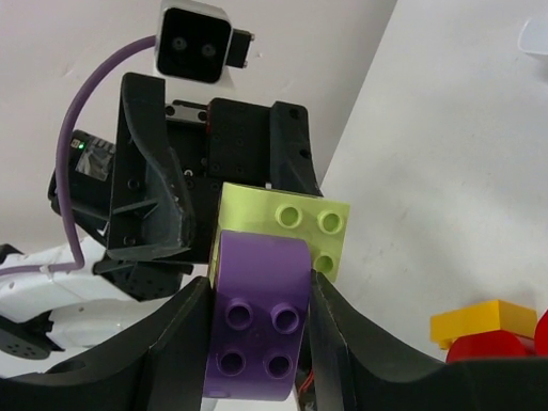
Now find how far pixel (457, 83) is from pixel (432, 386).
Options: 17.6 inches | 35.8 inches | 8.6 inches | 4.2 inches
17.6 inches

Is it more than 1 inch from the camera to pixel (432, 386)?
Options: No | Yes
Yes

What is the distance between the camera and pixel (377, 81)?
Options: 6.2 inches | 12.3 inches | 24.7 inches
24.7 inches

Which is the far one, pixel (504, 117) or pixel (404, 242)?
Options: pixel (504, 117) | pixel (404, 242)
pixel (404, 242)

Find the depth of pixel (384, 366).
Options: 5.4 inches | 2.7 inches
2.7 inches

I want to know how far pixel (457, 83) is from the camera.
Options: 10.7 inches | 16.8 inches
16.8 inches

